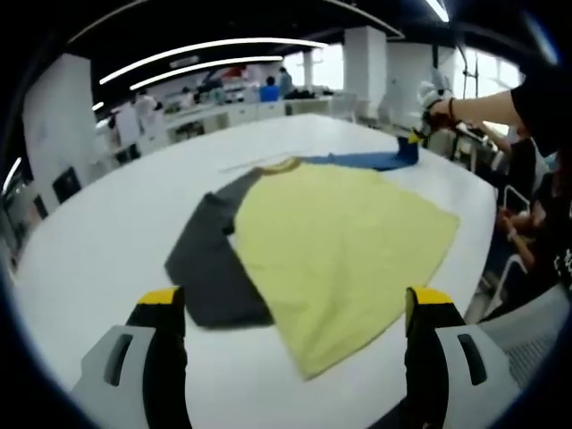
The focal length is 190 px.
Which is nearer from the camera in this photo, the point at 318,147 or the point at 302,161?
the point at 302,161

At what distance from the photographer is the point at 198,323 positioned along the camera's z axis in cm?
16.0

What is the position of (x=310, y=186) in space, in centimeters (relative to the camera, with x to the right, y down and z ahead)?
(3.5, -4.8, 37.9)

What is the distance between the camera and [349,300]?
0.610 feet

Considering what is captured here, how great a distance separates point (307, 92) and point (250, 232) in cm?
281.4

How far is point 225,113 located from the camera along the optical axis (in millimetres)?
1973

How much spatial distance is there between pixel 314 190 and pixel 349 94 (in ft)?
8.518

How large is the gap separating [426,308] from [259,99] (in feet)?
9.548

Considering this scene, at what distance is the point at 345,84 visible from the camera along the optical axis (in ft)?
12.586

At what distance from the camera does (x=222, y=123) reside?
7.481 ft

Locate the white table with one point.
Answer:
(98, 232)

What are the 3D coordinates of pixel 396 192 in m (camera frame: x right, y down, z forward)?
(0.213, -0.037, 0.351)

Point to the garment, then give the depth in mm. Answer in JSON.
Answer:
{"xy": [343, 237], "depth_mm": 264}

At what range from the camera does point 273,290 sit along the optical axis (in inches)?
7.89

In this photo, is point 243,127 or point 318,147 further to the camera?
point 243,127

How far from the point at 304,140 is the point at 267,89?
6.931 ft

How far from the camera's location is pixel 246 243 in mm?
261

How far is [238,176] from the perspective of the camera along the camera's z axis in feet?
1.459

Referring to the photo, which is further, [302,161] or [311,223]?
[302,161]
